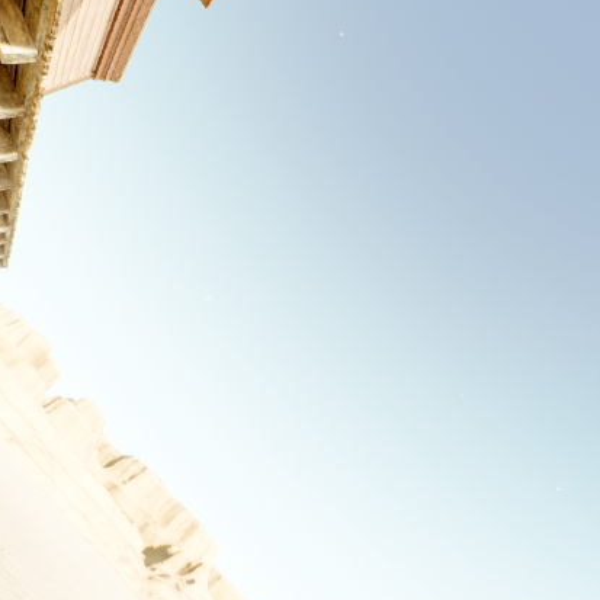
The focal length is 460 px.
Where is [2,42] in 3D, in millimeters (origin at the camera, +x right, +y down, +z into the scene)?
(-1622, -1406, 2333)

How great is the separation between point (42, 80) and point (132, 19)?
5519 millimetres

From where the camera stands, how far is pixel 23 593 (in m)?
12.3

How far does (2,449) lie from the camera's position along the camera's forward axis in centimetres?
6742

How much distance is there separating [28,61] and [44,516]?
4806 cm

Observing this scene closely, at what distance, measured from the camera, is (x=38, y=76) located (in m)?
2.70

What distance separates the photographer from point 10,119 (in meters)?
3.35

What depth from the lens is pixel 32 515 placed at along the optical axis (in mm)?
31856

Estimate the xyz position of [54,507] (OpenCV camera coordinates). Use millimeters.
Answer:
(-38173, 31432, 72486)

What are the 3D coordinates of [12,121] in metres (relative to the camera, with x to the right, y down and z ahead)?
(-2.20, -1.38, 3.33)

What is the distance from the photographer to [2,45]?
2.33 m

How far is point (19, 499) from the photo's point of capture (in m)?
32.1

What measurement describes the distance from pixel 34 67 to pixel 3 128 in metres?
1.20

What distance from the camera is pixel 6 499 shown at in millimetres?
25048

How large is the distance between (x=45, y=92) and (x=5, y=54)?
6370 millimetres

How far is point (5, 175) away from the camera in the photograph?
4.09 m
